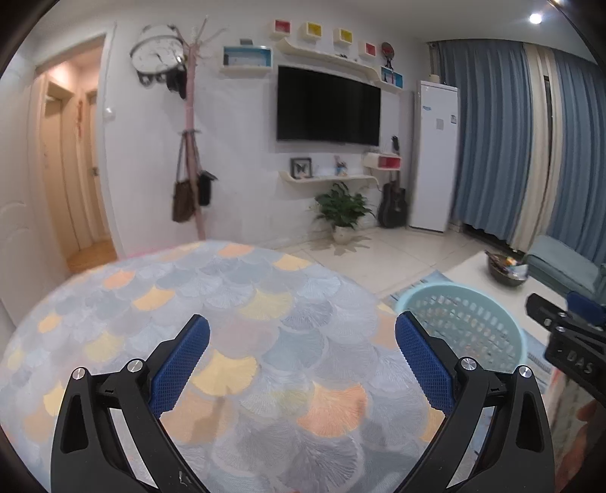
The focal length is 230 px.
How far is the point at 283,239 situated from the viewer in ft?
6.443

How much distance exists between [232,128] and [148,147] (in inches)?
23.64

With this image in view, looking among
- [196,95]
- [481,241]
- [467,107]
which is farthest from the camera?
[481,241]

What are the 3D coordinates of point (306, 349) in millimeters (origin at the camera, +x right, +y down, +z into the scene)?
(3, 85, 190)

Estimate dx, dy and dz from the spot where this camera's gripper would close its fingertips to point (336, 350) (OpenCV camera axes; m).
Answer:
(0.030, 0.051, 0.058)

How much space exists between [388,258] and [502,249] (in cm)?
148.9

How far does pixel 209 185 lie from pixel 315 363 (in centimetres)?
132.3

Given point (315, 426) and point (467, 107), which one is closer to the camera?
point (315, 426)

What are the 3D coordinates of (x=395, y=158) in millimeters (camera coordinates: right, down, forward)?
(910, -911, 2044)

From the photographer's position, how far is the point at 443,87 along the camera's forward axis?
1591 mm

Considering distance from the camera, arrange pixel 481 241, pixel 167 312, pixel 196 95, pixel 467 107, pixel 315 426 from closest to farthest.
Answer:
pixel 315 426, pixel 167 312, pixel 196 95, pixel 467 107, pixel 481 241

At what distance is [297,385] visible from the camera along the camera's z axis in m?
0.158

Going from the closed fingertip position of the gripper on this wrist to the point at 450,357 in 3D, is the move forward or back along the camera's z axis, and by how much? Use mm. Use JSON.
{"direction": "back", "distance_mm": 62}

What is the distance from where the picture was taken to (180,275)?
281 millimetres

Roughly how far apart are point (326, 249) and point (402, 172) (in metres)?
1.294

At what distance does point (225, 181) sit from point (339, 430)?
1652 mm

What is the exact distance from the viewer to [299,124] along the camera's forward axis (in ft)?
5.108

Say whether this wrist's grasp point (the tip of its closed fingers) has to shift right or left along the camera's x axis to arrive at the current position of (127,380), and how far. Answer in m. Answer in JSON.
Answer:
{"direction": "left", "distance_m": 0.058}

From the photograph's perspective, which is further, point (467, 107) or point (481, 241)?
point (481, 241)

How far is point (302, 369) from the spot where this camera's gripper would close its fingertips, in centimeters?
7.3

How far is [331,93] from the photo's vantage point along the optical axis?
1.554 metres

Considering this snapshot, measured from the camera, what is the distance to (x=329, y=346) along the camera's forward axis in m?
0.193

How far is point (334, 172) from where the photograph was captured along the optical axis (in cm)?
193.7

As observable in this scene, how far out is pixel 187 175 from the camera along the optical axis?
1.248 meters

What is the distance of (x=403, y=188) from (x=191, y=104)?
2.196 m

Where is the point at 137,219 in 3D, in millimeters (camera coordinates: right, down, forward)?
(-1152, -219, 1314)
